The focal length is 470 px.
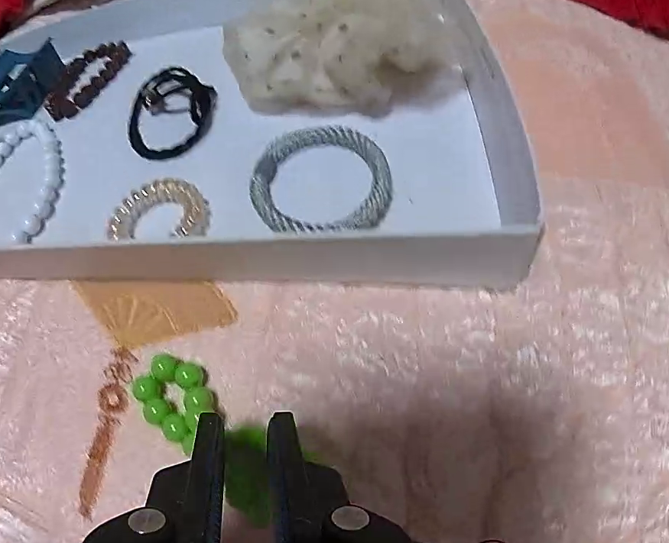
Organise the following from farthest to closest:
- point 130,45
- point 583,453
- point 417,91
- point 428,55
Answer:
1. point 130,45
2. point 417,91
3. point 428,55
4. point 583,453

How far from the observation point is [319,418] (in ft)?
0.460

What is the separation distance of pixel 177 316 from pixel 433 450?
0.099 metres

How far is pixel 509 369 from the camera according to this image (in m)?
0.145

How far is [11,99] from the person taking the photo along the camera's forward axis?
239 millimetres

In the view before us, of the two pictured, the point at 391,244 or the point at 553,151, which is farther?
the point at 553,151

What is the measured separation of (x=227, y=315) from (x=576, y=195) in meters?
0.151

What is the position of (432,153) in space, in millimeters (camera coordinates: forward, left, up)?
(197, -44, 51)

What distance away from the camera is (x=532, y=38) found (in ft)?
0.817

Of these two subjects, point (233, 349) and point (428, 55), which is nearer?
point (233, 349)

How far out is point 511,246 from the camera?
13.9cm

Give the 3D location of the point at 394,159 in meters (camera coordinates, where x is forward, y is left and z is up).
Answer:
(0.196, -0.026, 0.047)

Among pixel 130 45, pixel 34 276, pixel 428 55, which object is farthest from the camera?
pixel 130 45

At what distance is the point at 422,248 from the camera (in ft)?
0.467

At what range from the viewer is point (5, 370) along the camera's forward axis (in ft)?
0.502

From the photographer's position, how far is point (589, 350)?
0.145 m

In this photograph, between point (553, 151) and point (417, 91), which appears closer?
point (553, 151)

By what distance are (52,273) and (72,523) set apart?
10.1cm

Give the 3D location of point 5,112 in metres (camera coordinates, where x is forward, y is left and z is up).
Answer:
(0.242, 0.208, 0.112)

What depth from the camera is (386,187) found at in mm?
181

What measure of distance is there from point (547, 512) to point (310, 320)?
0.100 metres

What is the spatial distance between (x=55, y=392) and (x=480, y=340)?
0.501 ft

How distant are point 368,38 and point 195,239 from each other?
0.367ft
